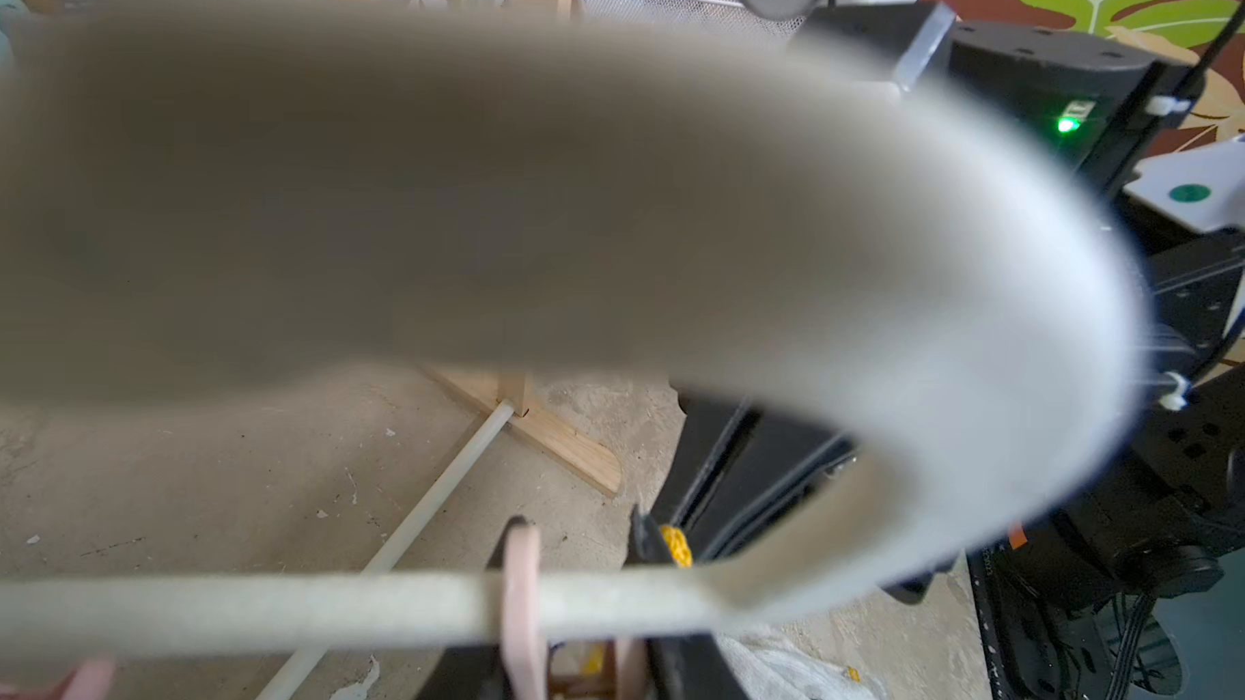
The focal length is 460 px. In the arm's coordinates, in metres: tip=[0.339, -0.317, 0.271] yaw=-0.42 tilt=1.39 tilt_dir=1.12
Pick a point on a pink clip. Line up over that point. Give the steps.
Pink clip: at (523, 647)
Spot straight below the gripper: (585, 543)
Offset right in the picture ≈ -0.012 m
Offset up in the picture ≈ -0.024 m
Picture right, in the arm's axes = (cos(yaw), sin(yaw)) = (cos(-0.42), sin(-0.42)) = (0.913, -0.408)
Picture up, in the arm's axes = (-sin(yaw), cos(yaw)) = (0.408, 0.913)
Move = offset right × picture right + offset up × picture up = -0.012 × (0.913, -0.408) + (-0.024) × (0.408, 0.913) = (-0.021, -0.017) m
New position = tip + move = (0.339, -0.317) + (-0.021, -0.017) = (0.318, -0.334) m
Length of the move = √((-0.021)² + (-0.017)²) = 0.027 m
Lined up before the move (within 0.02 m)? 0.027 ≥ 0.02, so no
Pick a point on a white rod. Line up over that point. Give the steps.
White rod: at (468, 457)
Spot straight below the gripper: (585, 543)
Offset right in the picture ≈ -0.058 m
Offset up in the picture ≈ 0.168 m
Picture right, in the arm's axes = (cos(yaw), sin(yaw)) = (cos(-0.42), sin(-0.42)) = (0.913, -0.408)
Picture up, in the arm's axes = (-sin(yaw), cos(yaw)) = (0.408, 0.913)
Move = offset right × picture right + offset up × picture up = -0.058 × (0.913, -0.408) + 0.168 × (0.408, 0.913) = (0.016, 0.177) m
New position = tip + move = (0.339, -0.317) + (0.016, 0.177) = (0.355, -0.140) m
Length of the move = √(0.016² + 0.177²) = 0.178 m
Lined up before the move (within 0.02 m)? 0.178 ≥ 0.02, so no
